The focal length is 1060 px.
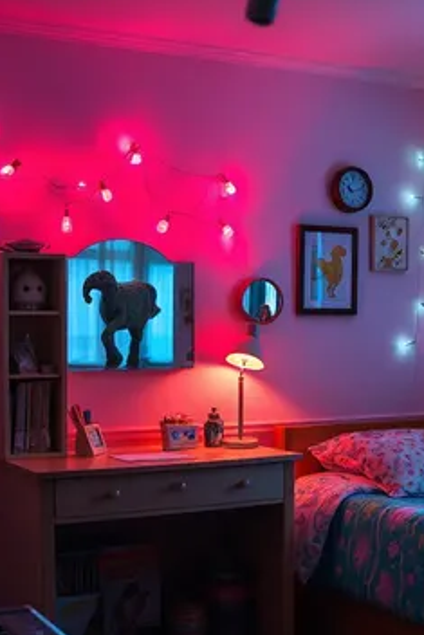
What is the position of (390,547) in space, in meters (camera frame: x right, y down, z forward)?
(0.62, 0.80, 3.65)

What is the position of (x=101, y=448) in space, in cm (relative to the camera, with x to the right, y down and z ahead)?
(-42, 49, 401)

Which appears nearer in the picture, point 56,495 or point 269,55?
point 56,495

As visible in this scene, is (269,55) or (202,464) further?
(269,55)

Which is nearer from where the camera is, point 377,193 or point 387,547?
point 387,547

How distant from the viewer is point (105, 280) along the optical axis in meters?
4.23

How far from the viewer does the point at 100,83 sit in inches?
172

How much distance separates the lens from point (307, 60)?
4734mm

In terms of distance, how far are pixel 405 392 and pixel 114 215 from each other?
1676mm

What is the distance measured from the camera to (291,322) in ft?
15.5

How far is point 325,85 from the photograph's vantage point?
4.84 meters

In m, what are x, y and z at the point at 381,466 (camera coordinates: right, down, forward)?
(0.67, 0.58, 4.11)

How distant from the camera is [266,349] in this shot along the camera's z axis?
15.3ft

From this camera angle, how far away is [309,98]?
4794 millimetres

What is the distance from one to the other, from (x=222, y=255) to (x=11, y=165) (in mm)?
972

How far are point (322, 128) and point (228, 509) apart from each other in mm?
1779

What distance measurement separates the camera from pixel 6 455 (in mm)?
3880

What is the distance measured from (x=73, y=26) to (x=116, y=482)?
5.98 ft

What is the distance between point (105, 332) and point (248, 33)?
134 centimetres

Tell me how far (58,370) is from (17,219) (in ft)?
2.05

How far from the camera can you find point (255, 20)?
2126mm
